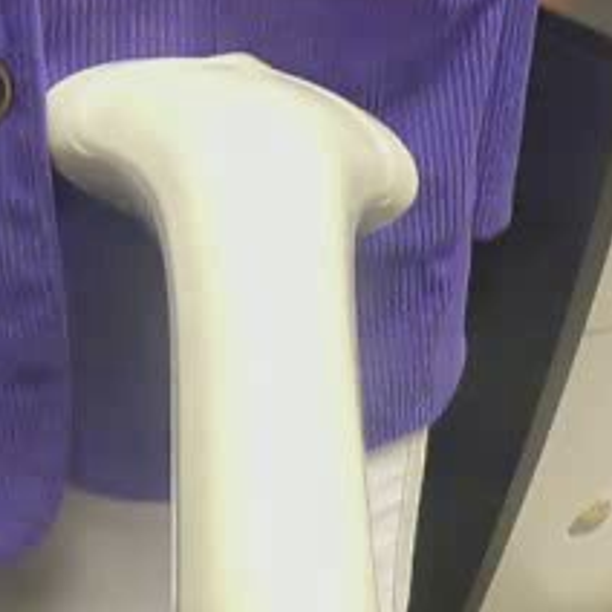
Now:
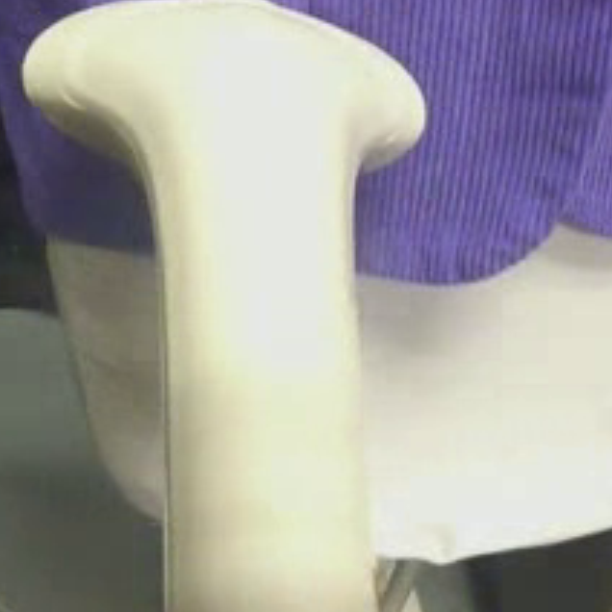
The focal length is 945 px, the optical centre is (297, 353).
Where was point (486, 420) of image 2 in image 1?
out of view
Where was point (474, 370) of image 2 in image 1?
out of view
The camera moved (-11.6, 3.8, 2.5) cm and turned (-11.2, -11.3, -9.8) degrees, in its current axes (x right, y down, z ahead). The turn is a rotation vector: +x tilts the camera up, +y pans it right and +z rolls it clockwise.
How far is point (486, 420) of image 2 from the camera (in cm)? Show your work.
Match in image 1: out of view, so can't triangulate
Estimated depth ≈ 43.8 cm
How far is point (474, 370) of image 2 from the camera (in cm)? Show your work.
Match in image 1: out of view, so can't triangulate
Estimated depth ≈ 41.6 cm
